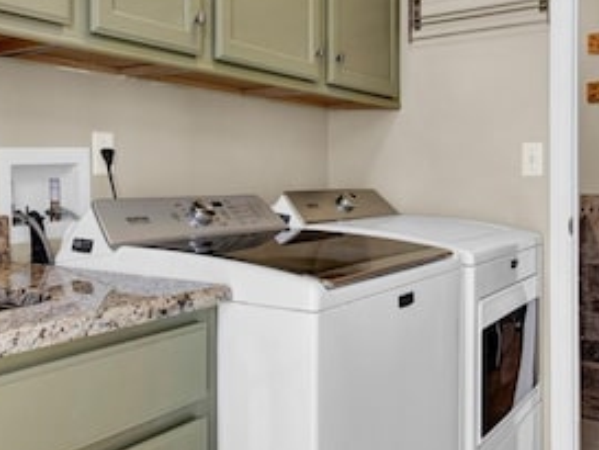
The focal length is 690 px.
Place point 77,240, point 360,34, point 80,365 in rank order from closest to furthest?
1. point 80,365
2. point 77,240
3. point 360,34

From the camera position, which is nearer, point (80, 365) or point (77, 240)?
point (80, 365)

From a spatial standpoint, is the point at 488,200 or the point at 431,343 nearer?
the point at 431,343

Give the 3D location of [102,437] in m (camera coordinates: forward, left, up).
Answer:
(1.14, 0.32, -0.34)

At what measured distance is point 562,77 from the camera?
2295 mm

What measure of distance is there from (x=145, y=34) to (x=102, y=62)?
224 millimetres

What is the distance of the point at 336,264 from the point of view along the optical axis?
1.46 m

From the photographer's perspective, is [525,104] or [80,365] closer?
[80,365]

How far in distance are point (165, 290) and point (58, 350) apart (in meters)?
0.26

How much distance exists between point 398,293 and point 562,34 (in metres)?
1.29

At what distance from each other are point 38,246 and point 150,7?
0.63 meters

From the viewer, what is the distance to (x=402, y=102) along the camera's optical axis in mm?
2645

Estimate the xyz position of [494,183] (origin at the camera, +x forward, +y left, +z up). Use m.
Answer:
(2.48, -0.69, 0.15)

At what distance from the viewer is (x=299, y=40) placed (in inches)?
80.2

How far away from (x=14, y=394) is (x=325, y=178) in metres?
1.97

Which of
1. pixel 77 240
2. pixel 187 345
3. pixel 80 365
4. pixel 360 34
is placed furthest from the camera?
pixel 360 34

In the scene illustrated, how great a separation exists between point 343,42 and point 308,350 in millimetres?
1301

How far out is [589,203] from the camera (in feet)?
13.9

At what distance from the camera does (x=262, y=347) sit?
1.32 meters

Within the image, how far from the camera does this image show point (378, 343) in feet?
4.72

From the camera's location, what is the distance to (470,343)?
1.83 m

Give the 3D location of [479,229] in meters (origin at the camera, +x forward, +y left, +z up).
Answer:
(2.20, -0.56, -0.01)

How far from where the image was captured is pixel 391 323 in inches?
58.2
